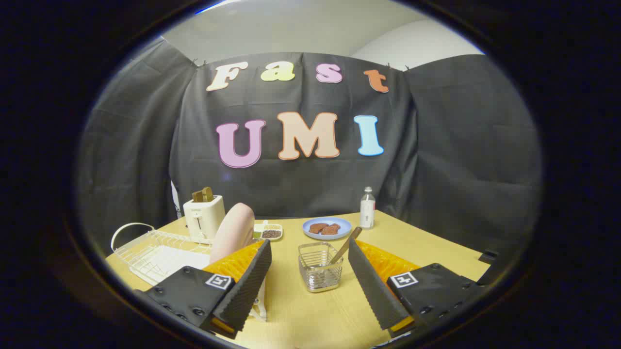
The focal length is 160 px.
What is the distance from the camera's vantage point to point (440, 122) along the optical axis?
2.421ft

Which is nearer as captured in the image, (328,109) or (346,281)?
(346,281)

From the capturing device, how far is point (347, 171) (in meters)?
0.95

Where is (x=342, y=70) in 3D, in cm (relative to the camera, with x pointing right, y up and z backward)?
(21.6, 95.7, -90.1)

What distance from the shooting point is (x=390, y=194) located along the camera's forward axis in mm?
1012

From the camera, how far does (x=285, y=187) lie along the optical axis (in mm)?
893

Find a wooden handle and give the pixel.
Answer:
(346, 245)

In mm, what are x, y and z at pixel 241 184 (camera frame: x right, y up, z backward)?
(-409, -22, -837)

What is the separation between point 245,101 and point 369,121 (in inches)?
32.07

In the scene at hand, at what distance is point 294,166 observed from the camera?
2.926 feet

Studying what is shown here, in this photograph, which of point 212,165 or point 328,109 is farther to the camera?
point 328,109

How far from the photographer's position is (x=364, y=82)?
36.89 inches

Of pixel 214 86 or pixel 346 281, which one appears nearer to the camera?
pixel 346 281

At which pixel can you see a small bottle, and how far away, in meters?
(367, 207), 0.629 meters

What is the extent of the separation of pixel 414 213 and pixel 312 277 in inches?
42.55

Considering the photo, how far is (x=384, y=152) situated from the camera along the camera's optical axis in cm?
98.0

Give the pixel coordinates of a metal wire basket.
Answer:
(320, 266)

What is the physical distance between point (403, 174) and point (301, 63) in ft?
3.90

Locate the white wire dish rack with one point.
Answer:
(151, 249)

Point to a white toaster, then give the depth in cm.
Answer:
[204, 217], 41.2 cm

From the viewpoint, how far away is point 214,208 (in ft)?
1.52

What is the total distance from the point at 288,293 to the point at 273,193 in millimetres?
689

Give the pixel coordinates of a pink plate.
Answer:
[233, 230]
